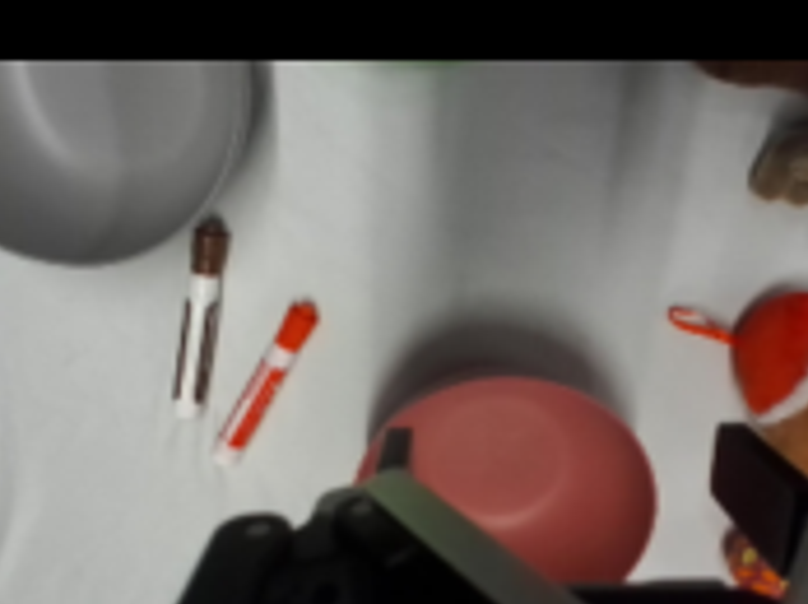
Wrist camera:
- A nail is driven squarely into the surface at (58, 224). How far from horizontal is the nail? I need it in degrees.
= 18
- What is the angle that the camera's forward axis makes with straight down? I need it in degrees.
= 16
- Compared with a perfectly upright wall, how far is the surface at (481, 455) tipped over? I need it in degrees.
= 86
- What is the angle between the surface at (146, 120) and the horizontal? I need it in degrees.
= 1
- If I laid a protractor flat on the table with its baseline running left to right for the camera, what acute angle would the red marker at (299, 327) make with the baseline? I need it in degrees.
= 59
